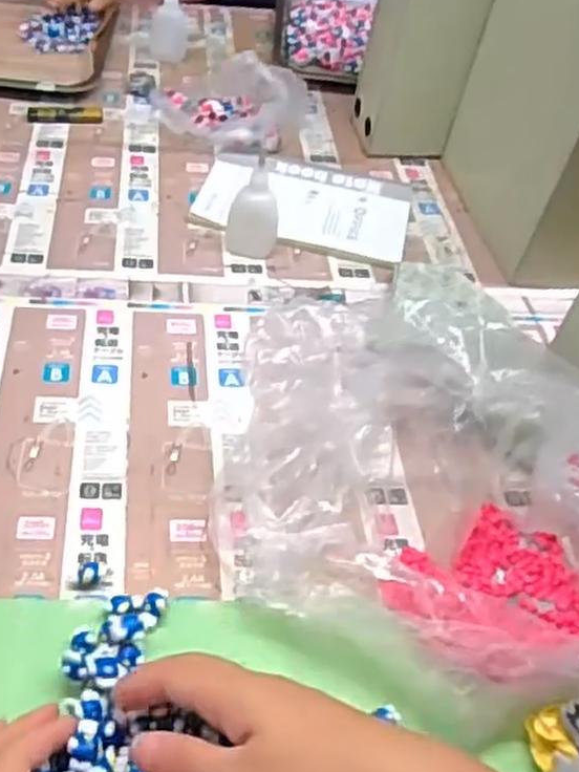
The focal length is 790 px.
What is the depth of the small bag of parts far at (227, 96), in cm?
85.6
